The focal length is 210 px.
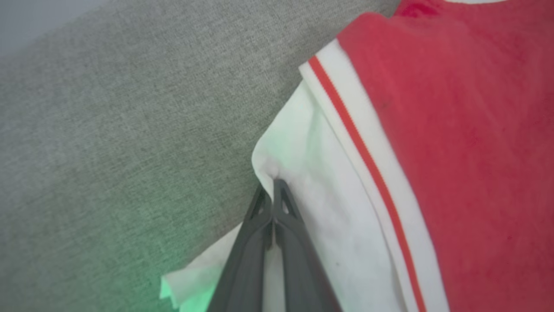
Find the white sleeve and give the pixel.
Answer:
(320, 207)

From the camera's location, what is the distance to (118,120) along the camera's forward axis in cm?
10.5

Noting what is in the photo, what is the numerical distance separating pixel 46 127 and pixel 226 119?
8.9cm

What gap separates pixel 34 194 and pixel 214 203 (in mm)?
88

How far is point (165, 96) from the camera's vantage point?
0.108m

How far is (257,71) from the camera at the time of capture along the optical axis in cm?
11.3

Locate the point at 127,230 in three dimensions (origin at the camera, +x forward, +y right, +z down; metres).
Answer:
(0.102, -0.071, 0.039)

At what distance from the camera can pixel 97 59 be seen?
0.349 ft

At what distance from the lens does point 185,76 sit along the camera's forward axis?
11.0cm

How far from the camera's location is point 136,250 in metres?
0.102

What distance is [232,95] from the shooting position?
0.111 meters

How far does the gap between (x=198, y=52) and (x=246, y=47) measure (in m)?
0.025

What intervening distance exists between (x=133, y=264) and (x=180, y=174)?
0.160ft

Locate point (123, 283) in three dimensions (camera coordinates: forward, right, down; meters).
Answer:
(0.101, -0.073, 0.064)

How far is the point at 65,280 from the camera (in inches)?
3.83
